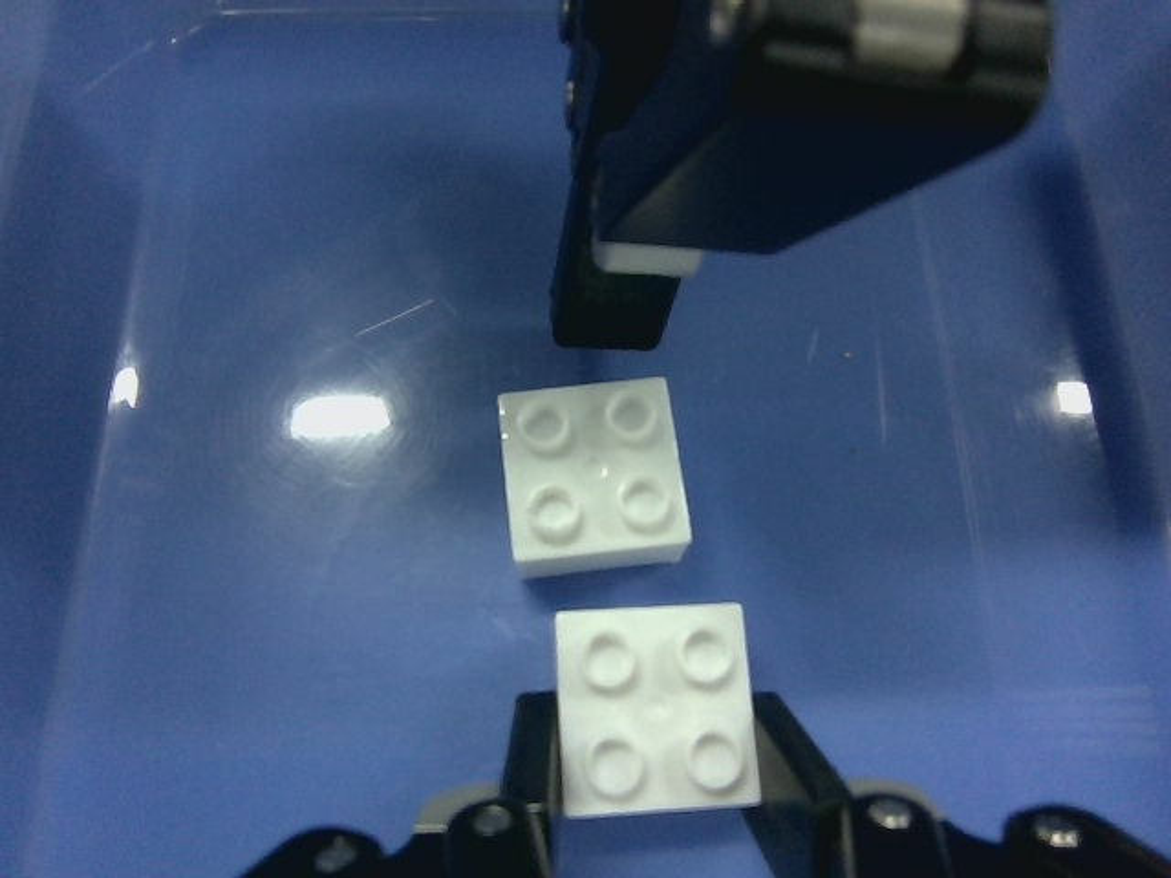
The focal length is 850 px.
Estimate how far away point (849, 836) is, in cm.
10.5
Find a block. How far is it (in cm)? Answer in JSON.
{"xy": [652, 677], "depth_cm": 13.7}
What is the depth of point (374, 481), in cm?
17.2
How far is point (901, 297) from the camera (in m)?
0.187
